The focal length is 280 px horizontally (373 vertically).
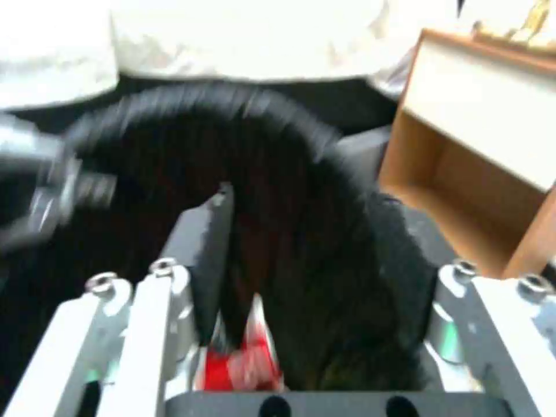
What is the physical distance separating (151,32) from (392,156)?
0.700m

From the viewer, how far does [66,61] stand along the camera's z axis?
0.406 m

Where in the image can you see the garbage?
[243, 362]

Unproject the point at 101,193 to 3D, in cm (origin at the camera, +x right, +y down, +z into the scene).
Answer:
(-12.1, -0.8, 19.1)

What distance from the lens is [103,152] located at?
0.195 m

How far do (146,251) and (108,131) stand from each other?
82 millimetres

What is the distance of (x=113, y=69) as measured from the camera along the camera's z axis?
17.51 inches

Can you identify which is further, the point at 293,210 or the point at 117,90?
the point at 117,90

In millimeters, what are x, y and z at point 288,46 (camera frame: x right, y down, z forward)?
(19, -254, 589)

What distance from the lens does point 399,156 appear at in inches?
34.79

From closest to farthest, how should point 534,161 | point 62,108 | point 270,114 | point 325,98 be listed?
point 270,114 → point 62,108 → point 534,161 → point 325,98

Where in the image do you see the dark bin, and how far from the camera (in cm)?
(232, 107), 22.0 cm

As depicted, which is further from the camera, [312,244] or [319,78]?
[319,78]

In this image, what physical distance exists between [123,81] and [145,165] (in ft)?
1.201

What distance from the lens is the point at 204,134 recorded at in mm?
224

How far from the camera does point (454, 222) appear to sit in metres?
0.831

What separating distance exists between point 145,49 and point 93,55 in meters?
0.077

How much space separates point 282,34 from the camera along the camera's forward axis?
1.871 feet

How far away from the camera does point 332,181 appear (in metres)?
0.215
